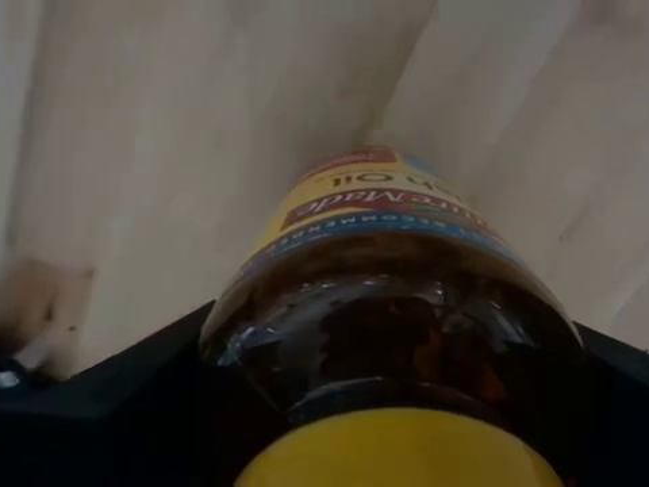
Guess how far the surface at (429, 111) is from the lens. In inches, please. -> Somewhere near 7 inches.
Judge whether the surface at (318, 267) lies more than 1 inch away from the camera. (Y/N) -> Y.
From where this photo was taken, how far away is the surface at (568, 146)? In inches, please. -> Roughly 7 inches from the viewpoint.
depth check: the surface at (615, 280) vs the surface at (229, 464), which is farther -> the surface at (615, 280)
The surface at (318, 267) to the surface at (568, 146), how far? In inches, please. -> Straight line: 6 inches.
which of the surface at (112, 287) and the surface at (492, 252) does the camera see from farther away -> Looks like the surface at (112, 287).
How long would a straight line from the surface at (492, 252) to the surface at (615, 280) be? In inches, please. -> My estimate is 6 inches.
